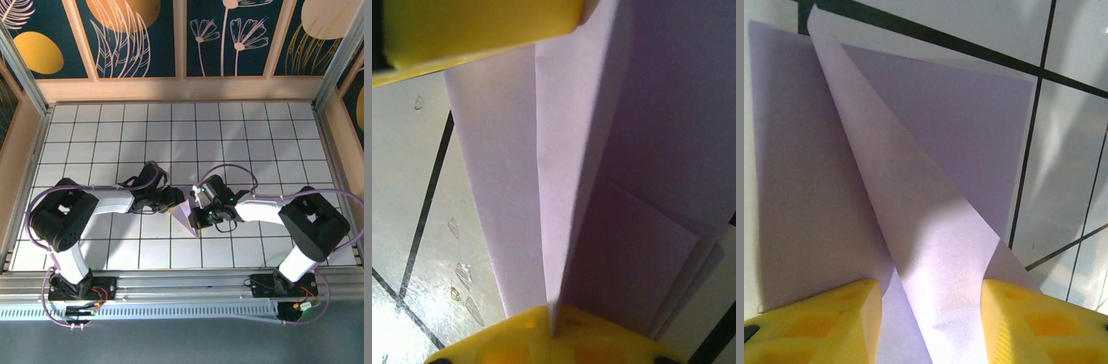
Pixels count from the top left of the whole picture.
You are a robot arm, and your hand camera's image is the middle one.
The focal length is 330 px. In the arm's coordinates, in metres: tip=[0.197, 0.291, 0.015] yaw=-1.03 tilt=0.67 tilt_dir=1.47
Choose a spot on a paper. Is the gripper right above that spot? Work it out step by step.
Paper: at (568, 166)
Spot straight below the gripper: (560, 316)
Offset right in the image: about 0.003 m
Offset up in the image: about 0.045 m
Image right, in the arm's axes = (cos(yaw), sin(yaw)) = (cos(-1.03), sin(-1.03)) = (0.515, -0.857)
Image up, in the arm's axes = (-sin(yaw), cos(yaw)) = (0.857, 0.515)
Move = offset right * image right + offset up * image up = 0.003 * (0.515, -0.857) + 0.045 * (0.857, 0.515) = (0.040, 0.021) m
Goal = tip + move = (0.197, 0.291) + (0.040, 0.021) = (0.237, 0.312) m
Length of the move = sqrt(0.040^2 + 0.021^2) = 0.045 m
Lined up (within 0.02 m)? 0.045 >= 0.02, so no
